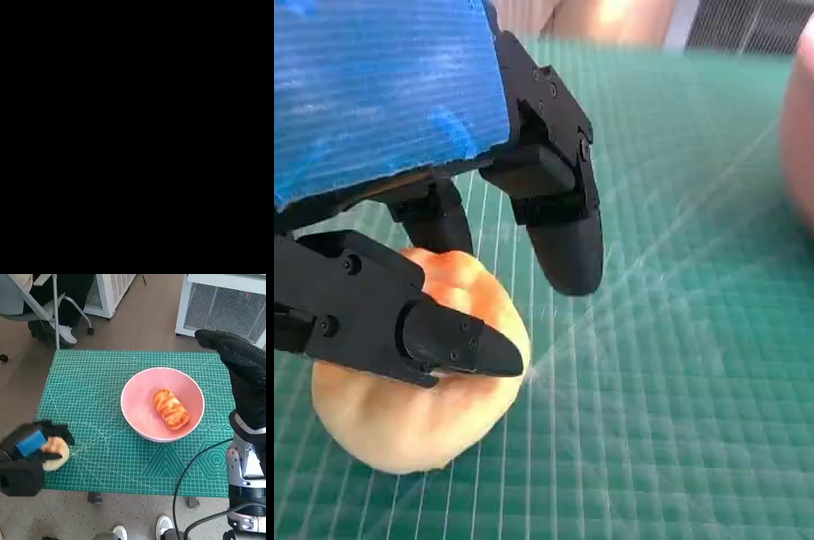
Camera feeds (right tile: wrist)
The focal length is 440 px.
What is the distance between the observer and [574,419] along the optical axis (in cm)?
19.0

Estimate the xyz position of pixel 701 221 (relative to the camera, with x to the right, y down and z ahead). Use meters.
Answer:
(0.102, -0.031, 0.292)

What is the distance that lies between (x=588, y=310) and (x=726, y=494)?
99 millimetres

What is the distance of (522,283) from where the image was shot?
236 millimetres

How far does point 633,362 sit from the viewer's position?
213mm

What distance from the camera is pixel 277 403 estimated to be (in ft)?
0.571

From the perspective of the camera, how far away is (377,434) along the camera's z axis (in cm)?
12.1

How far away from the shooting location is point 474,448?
0.573 ft

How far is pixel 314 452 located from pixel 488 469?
0.068 meters

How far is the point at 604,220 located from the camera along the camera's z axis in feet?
0.915

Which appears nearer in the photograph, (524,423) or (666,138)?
(524,423)

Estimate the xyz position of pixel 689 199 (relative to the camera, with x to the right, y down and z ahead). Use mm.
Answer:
(99, -48, 306)

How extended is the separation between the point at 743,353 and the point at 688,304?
0.118 ft

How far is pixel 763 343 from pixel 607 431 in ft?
0.332

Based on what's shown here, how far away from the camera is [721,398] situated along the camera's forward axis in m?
0.207

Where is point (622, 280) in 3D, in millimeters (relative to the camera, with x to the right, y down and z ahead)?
(43, 6, 247)

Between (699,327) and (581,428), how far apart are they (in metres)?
0.088

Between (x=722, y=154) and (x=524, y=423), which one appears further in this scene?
(x=722, y=154)

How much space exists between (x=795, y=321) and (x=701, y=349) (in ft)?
0.205

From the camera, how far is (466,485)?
0.543ft

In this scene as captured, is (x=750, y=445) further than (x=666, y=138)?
No
